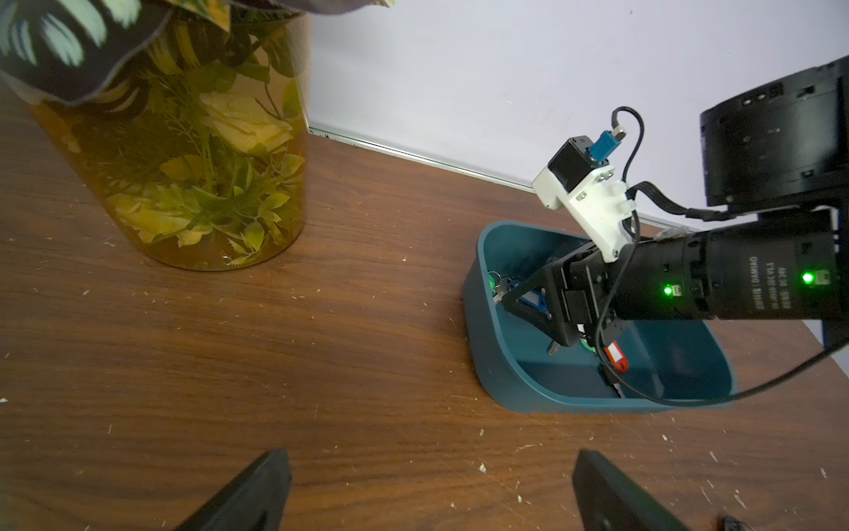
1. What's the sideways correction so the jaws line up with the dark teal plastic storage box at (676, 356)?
27cm to the right
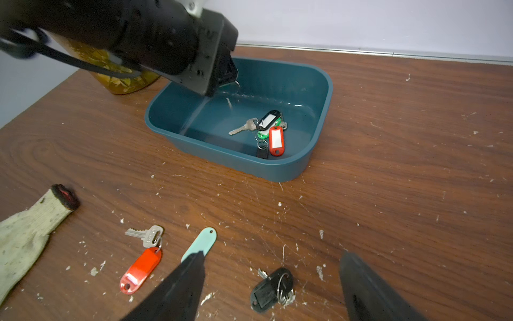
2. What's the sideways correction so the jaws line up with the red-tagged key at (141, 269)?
14cm to the left
